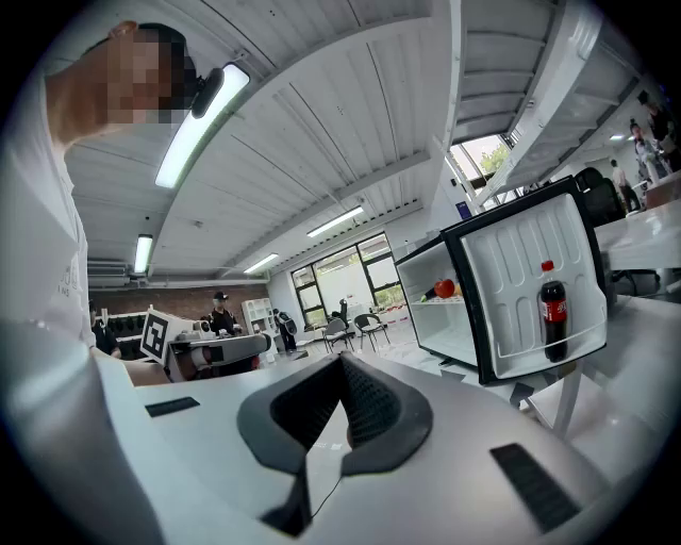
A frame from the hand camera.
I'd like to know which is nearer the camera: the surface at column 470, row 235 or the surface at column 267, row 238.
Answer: the surface at column 470, row 235
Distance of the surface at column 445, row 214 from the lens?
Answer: 3.45 m
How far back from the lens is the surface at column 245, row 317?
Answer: 3.96 m
